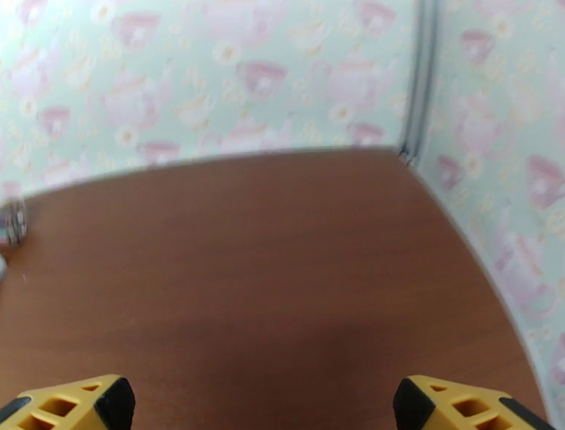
Q1. Depth to the point at (76, 119), please. Reply in plain English.
A1. The camera is 14 inches from the point at (76, 119).

Q2. Determine whether the point at (188, 366) is positioned at a distance of less than 13 inches from the camera. (yes/no)
A2. Yes.

Q3. How far away from the viewer does the point at (295, 97) sit? Reply in plain English.
A3. Somewhere near 17 inches.

Q4. How much distance separates the camera from the point at (246, 20)? Reply in plain English.
A4. Maybe 13 inches.

Q5. How far from the camera would you say the point at (248, 67) is? Reply in plain English.
A5. Maybe 15 inches.

Q6. I'd like the distance from the camera to the point at (154, 255). Reply in plain English.
A6. 11 inches or so.

Q7. How far back from the lens is the point at (454, 189)? Reply in plain English.
A7. Roughly 16 inches.

Q8. Judging from the image, how far is the point at (248, 67) from the point at (454, 189)? Reply in plain English.
A8. I'd say 13 inches.

